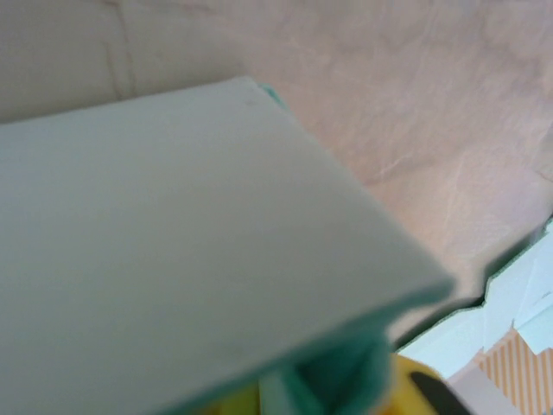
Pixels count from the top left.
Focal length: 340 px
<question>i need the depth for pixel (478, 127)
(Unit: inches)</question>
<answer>3.2</answer>
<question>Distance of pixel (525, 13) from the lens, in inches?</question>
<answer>2.5</answer>
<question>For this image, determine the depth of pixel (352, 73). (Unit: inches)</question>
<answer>2.2</answer>
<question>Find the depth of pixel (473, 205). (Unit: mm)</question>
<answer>109</answer>
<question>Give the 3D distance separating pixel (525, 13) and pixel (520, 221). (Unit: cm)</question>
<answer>10.6</answer>
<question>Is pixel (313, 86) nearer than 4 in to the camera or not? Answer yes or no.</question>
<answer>yes</answer>
